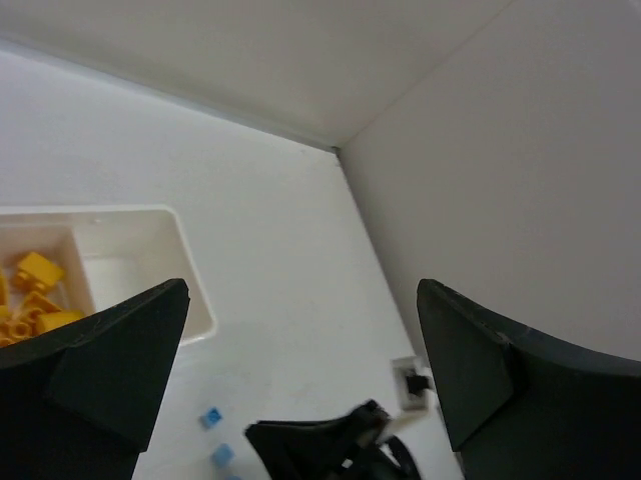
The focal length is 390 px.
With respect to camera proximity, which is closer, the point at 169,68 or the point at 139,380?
the point at 139,380

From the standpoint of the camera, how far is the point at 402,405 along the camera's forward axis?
0.31 m

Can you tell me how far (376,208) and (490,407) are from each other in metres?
0.78

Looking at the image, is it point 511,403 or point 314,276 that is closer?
point 511,403

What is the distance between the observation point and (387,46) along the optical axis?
674 millimetres

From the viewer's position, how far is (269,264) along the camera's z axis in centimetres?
58.5

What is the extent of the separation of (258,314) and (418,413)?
277 mm

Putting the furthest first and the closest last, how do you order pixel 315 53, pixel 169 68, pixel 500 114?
pixel 500 114, pixel 315 53, pixel 169 68

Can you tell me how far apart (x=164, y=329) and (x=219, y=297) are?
0.38m

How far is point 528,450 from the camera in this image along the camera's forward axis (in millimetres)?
73

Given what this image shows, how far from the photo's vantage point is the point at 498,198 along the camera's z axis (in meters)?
0.68

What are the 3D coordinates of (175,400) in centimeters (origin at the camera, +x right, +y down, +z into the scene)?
(-15.2, 16.1, 40.3)

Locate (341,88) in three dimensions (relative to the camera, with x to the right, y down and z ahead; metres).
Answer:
(0.035, -0.297, 0.738)

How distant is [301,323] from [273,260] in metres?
0.10

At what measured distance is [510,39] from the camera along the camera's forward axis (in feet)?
2.22

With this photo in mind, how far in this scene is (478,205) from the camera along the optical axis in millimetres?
705

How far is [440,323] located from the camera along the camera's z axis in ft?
0.40

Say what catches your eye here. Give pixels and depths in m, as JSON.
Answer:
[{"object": "tray", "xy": [186, 260], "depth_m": 0.383}, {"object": "yellow bricks", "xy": [36, 286], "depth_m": 0.335}]
